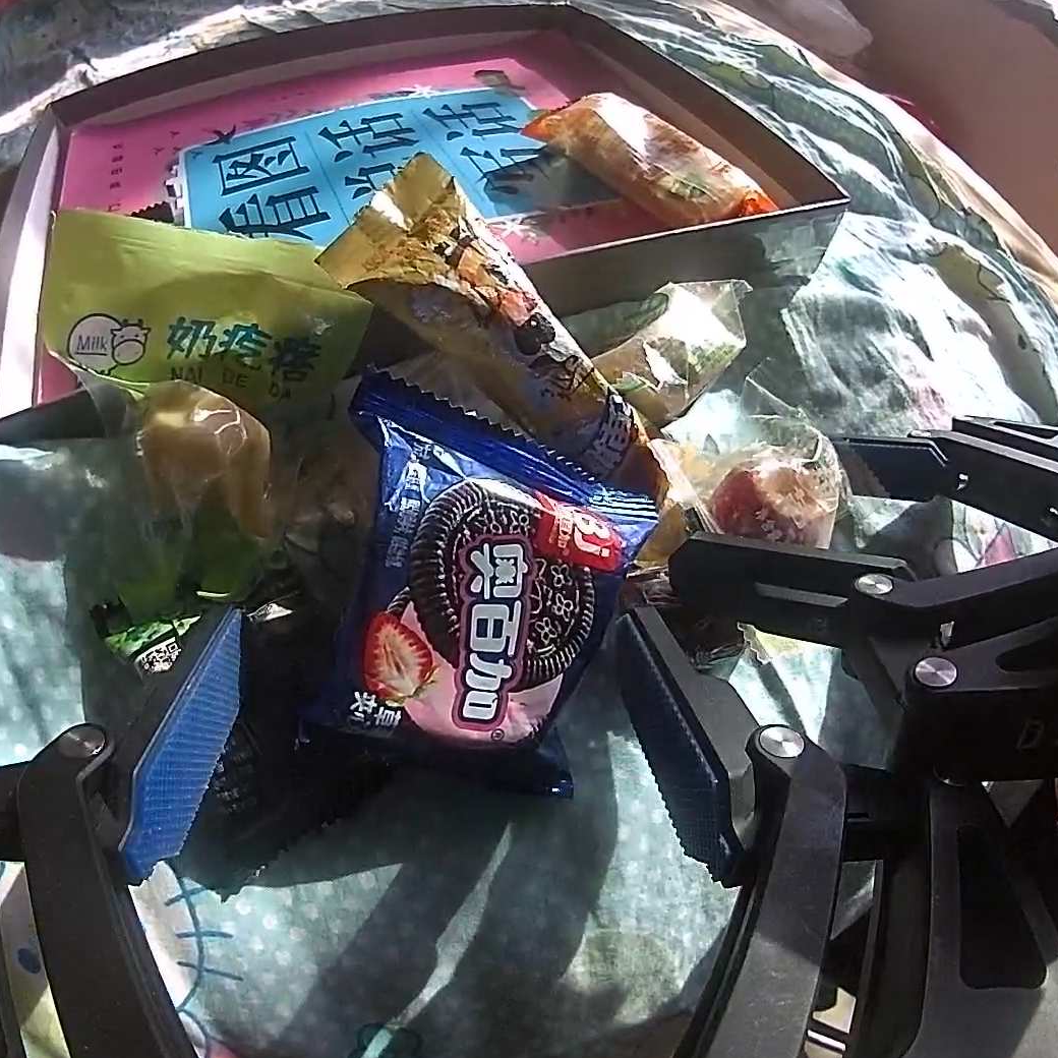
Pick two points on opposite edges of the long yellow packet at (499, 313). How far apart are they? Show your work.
Real size ≈ 8.2 cm
Edges: (367, 206), (648, 435)
Size in pixels = √((648 − 367)² + (435 − 206)²) = 362 px
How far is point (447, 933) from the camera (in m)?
0.106
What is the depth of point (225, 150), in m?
0.250
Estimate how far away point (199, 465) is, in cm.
12.7
